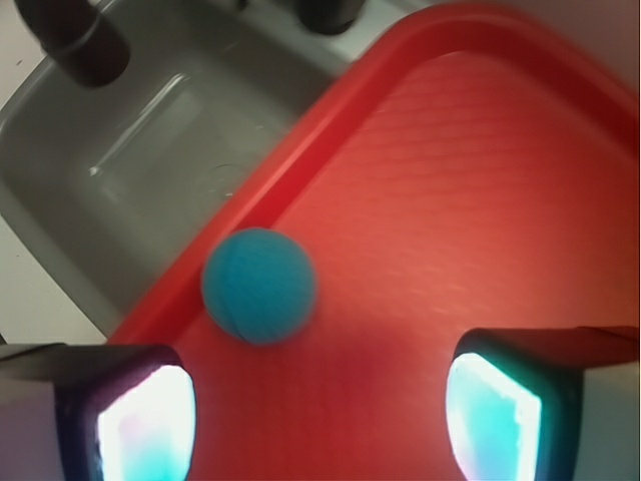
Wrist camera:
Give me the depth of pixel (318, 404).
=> ~12.8 centimeters
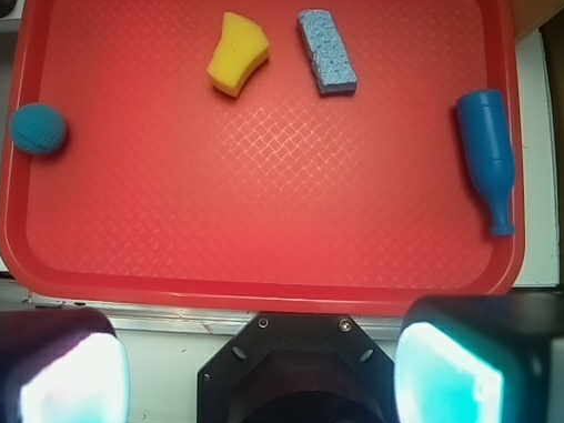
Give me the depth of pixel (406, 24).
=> ~30.8 centimeters
